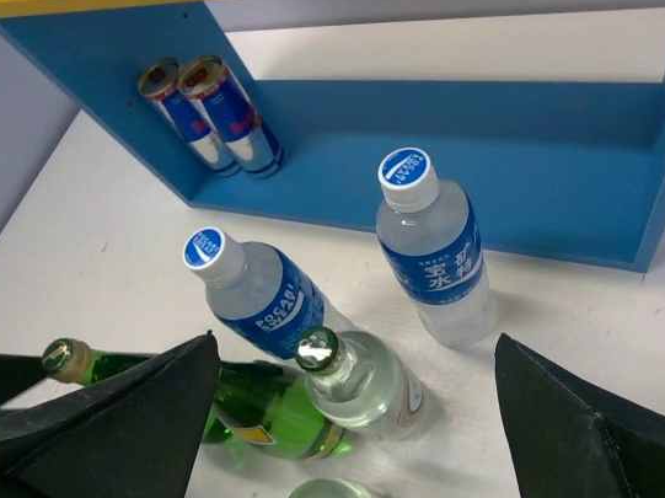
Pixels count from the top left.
how far to the bottle seen at (428, 230) from the fingertips
Reply in plain English. Looks like 14.4 cm.
To grab the gold-printed cap, do I steer left or right? Reply in plain English. My answer: left.
Distance from the jaw tips to the gold-printed cap along the approach axis? Reply in plain English. Approximately 8.0 cm.
